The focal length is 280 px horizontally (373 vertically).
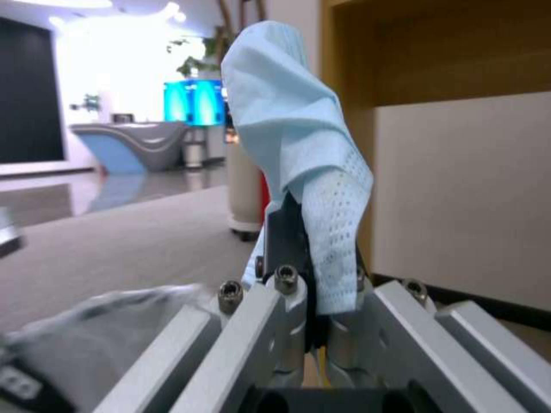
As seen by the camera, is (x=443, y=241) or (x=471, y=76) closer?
(x=471, y=76)

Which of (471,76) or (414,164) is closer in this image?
(471,76)

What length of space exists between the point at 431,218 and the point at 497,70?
50.1cm

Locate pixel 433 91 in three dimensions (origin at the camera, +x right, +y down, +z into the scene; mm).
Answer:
(447, -241, 788)

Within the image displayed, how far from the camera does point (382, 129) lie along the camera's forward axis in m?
1.16

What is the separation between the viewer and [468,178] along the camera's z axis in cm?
102.3

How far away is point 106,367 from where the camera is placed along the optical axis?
0.23 meters

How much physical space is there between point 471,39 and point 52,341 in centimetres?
94.2

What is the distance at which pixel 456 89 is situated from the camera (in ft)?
2.48

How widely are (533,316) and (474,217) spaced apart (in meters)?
0.31

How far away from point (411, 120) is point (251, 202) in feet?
3.16

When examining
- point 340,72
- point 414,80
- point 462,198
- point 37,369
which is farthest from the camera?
point 462,198

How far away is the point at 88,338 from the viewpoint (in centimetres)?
23.0

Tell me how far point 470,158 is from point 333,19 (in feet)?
2.47

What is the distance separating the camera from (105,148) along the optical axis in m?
5.19

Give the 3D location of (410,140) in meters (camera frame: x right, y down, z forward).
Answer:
(0.534, -0.191, 1.106)

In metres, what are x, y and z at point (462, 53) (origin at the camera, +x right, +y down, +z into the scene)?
(0.495, -0.303, 0.737)

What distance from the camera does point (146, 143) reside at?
17.207 ft

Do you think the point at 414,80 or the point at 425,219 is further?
the point at 425,219

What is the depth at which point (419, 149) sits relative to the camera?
1.09 meters

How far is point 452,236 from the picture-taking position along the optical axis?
1.08 meters

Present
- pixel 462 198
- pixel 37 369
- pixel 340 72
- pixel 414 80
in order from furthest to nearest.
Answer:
pixel 462 198 > pixel 414 80 > pixel 340 72 > pixel 37 369

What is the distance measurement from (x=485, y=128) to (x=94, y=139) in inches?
232.20
